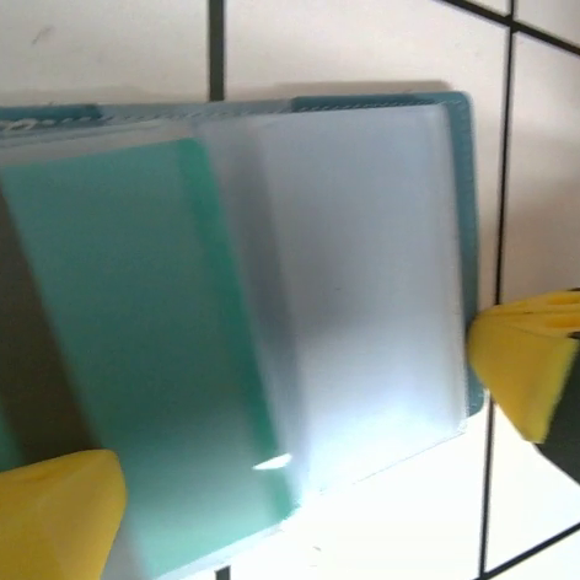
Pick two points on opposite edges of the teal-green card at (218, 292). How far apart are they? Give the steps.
Physical size ≈ 10.6 cm
Edges: (212, 105), (227, 558)
Size in pixels = sqrt((227 - 212)^2 + (558 - 105)^2) = 453 px
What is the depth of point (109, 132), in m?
0.095
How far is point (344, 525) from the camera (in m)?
0.143
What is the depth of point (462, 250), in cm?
15.2
